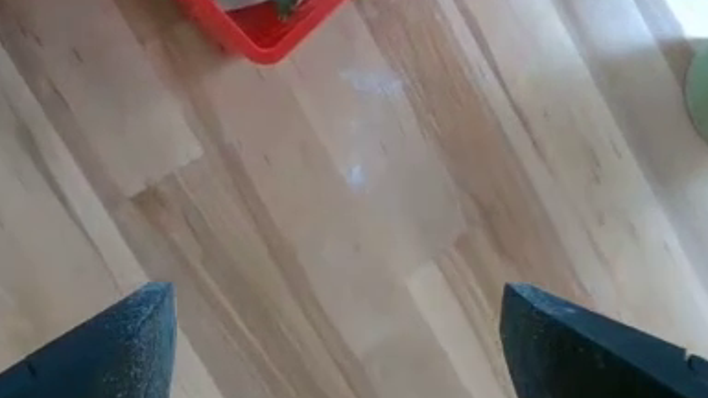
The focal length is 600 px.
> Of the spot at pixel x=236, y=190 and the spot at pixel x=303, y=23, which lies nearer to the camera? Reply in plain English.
The spot at pixel x=303, y=23 sits closer.
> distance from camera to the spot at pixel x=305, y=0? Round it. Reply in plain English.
That's 9 inches.
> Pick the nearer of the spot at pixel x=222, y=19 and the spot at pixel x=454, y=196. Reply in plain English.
Looks like the spot at pixel x=222, y=19.
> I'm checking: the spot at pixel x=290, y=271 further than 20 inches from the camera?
no
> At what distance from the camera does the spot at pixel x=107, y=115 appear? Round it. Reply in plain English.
9 inches or so.
